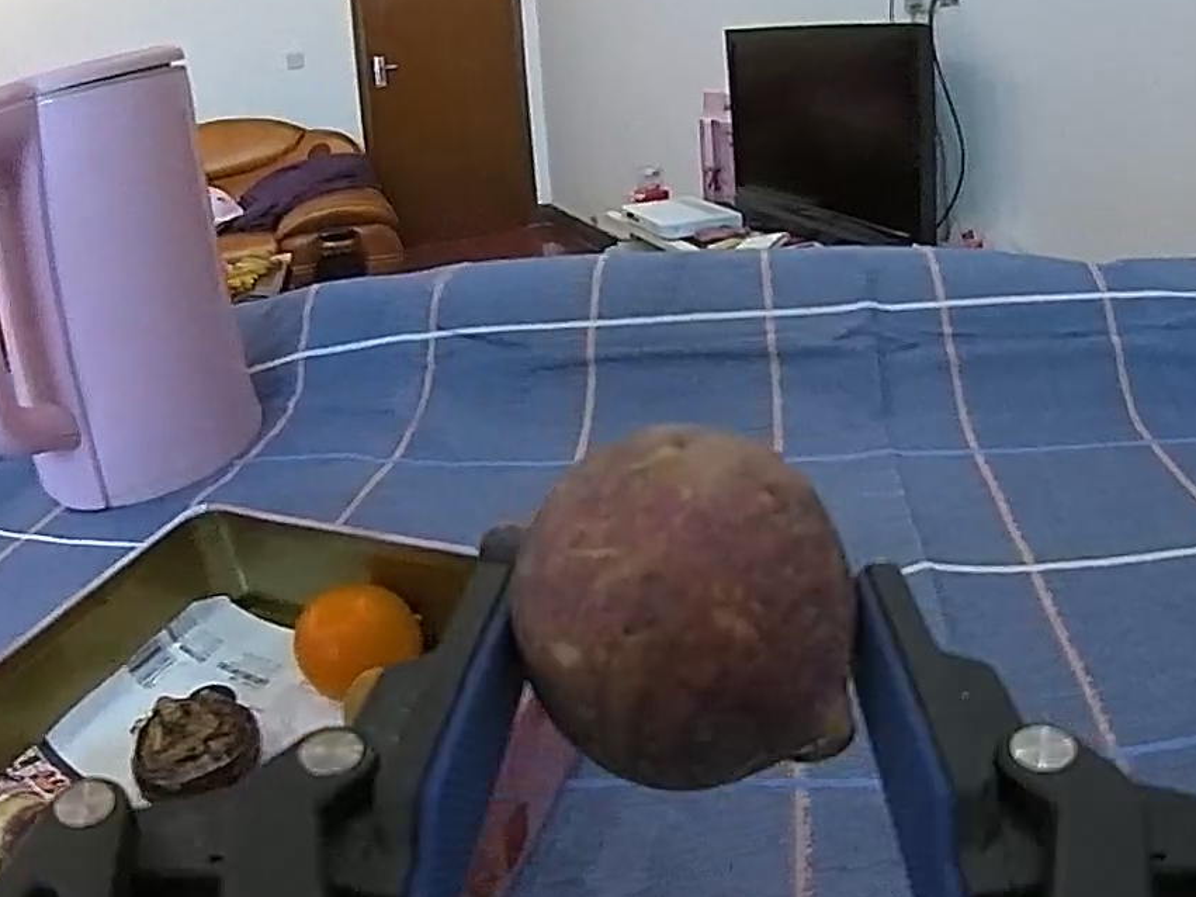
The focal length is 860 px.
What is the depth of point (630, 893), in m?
0.174
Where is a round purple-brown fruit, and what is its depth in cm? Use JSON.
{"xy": [683, 584], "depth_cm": 9.2}
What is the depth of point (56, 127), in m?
0.297
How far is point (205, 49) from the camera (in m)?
3.455
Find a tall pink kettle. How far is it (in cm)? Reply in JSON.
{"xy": [90, 336], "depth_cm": 33.0}
